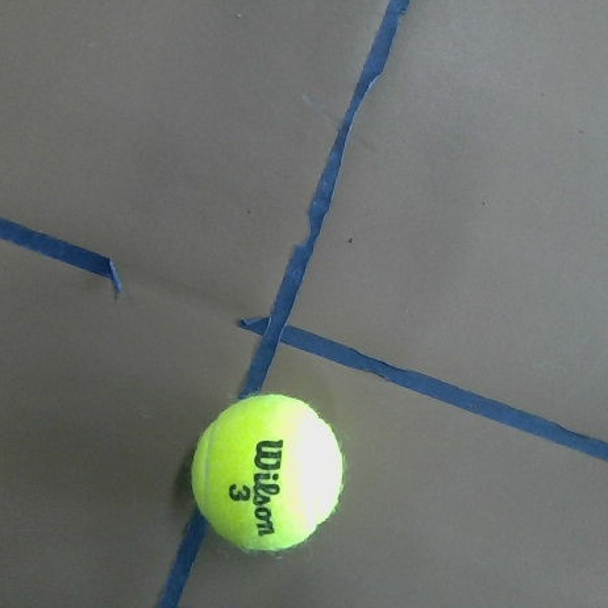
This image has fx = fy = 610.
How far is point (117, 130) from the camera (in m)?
0.31
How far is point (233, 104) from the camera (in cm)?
31.5
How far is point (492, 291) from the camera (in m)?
0.33
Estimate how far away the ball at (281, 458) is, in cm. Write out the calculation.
True size ≈ 6.5 cm
Endpoints: (214, 526), (321, 419)
Size in the image = √((321 - 214)² + (526 - 419)²) = 151 px
Distance from the camera = focal length · true size / size in the image = 610 · 6.5 / 151 = 26.3 cm
